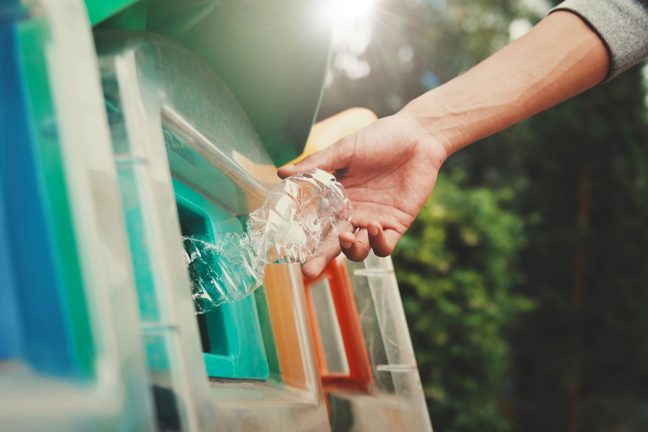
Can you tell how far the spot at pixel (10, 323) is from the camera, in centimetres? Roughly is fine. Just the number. 33
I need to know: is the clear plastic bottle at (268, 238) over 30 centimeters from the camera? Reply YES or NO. YES
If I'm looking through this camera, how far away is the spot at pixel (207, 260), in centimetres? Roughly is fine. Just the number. 55
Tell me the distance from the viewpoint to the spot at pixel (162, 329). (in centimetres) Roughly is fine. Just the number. 37
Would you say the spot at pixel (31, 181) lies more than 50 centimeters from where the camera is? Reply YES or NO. NO
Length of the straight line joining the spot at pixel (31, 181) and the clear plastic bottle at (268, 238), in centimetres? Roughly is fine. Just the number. 26
